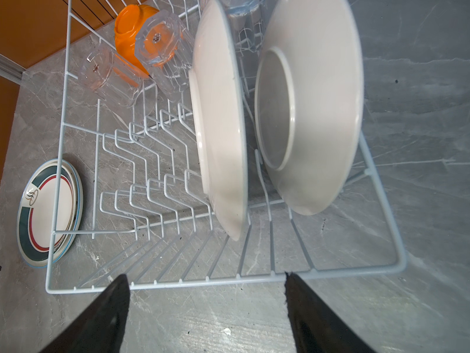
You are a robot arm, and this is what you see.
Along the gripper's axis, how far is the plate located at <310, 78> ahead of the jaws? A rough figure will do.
~7 cm
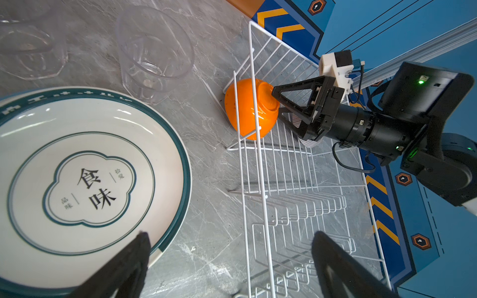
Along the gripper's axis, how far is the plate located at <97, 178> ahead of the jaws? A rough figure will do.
~9 cm
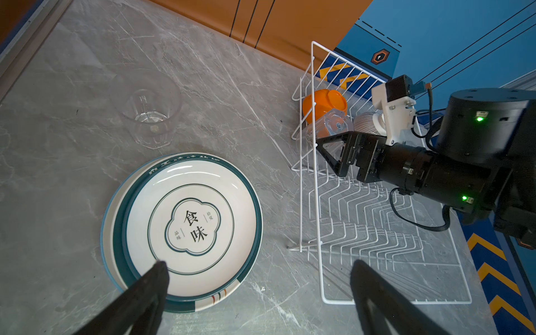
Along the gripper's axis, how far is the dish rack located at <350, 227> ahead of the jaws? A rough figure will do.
~25 cm
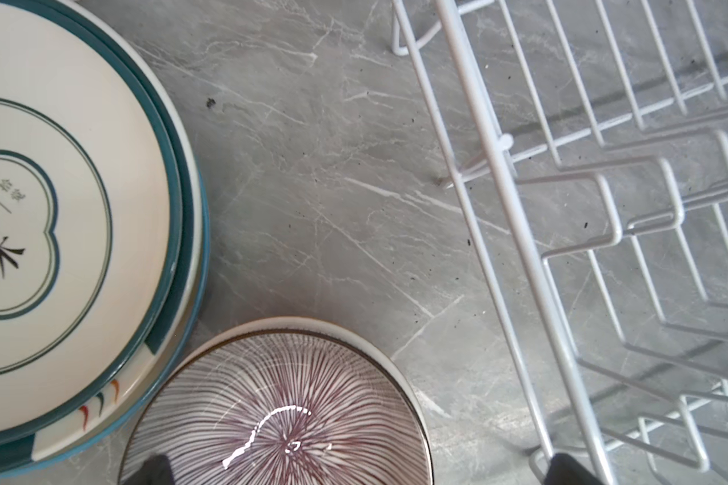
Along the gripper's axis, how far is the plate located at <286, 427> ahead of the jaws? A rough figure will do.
~6 cm
